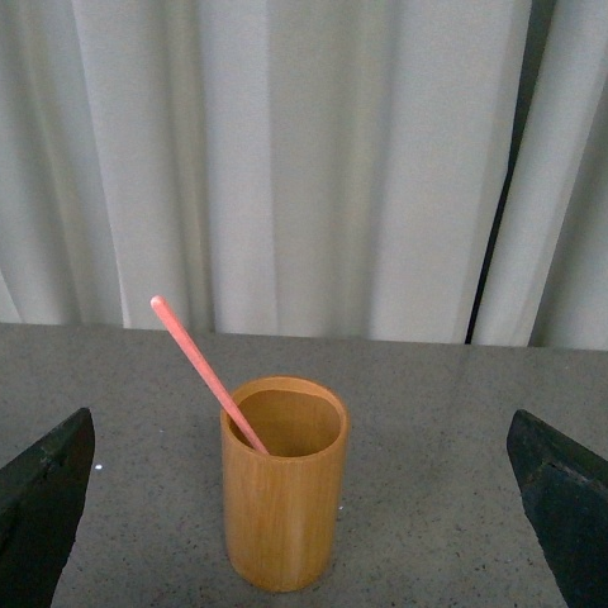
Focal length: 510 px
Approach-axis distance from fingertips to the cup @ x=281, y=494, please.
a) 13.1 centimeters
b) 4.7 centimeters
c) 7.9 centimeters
a
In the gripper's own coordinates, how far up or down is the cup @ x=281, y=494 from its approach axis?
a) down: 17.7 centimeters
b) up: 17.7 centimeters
a
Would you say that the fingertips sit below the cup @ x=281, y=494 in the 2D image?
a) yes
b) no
b
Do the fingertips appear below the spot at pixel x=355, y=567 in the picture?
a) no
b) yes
a
